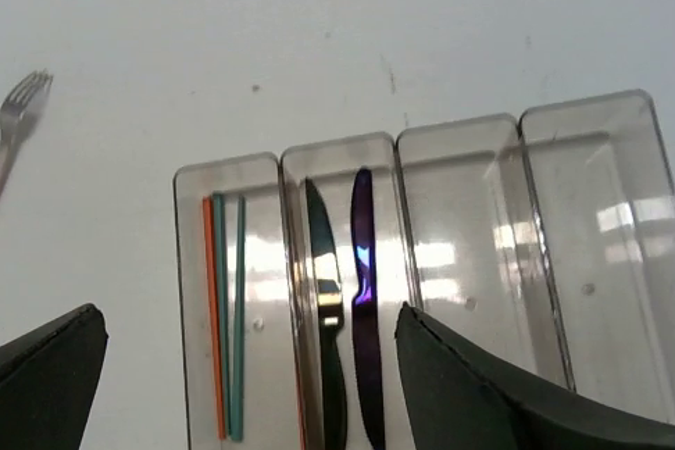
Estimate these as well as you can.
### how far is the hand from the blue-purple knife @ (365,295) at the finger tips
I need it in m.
0.27 m.

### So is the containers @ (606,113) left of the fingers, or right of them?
Right.

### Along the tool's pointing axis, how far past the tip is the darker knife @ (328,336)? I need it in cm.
13 cm.

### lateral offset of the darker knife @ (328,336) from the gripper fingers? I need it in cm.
Right by 5 cm.

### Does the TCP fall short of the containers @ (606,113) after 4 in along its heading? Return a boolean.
True

